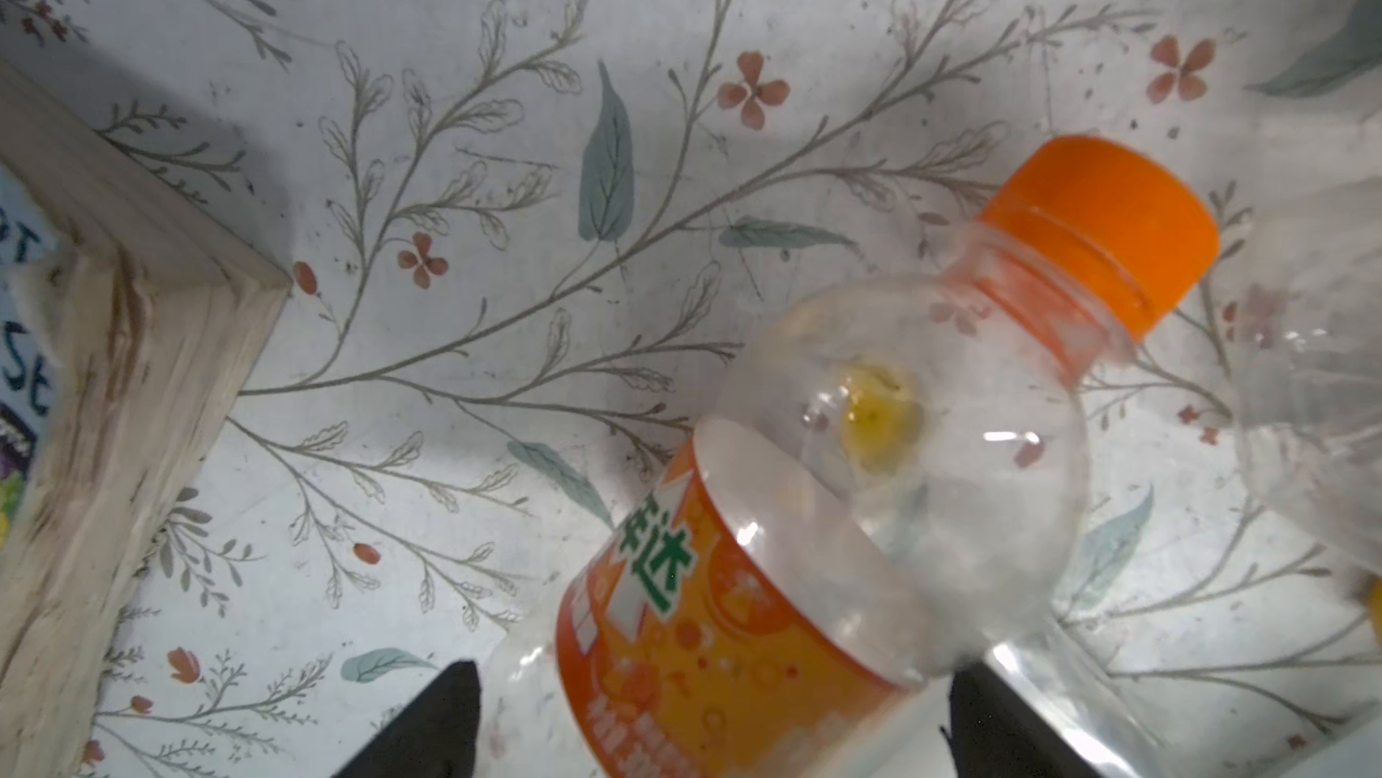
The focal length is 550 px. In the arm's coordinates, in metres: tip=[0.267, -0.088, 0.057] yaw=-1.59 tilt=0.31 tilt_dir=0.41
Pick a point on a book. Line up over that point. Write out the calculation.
Book: at (103, 303)
Going straight down, the gripper lands at: (706, 696)
Offset right in the image ≈ -0.120 m
Offset up in the image ≈ 0.062 m
Image right, in the arm's axes = (cos(yaw), sin(yaw)) = (cos(-1.59), sin(-1.59)) = (-0.019, -1.000)
Image up, in the arm's axes = (-sin(yaw), cos(yaw)) = (1.000, -0.019)
Move = offset right × image right + offset up × image up = -0.120 × (-0.019, -1.000) + 0.062 × (1.000, -0.019) = (0.064, 0.119) m
Goal = tip + move = (0.267, -0.088) + (0.064, 0.119) = (0.331, 0.031) m
Distance to move = √(0.064² + 0.119²) = 0.135 m
Lined up before moving (within 0.02 m)? 0.135 ≥ 0.02, so no
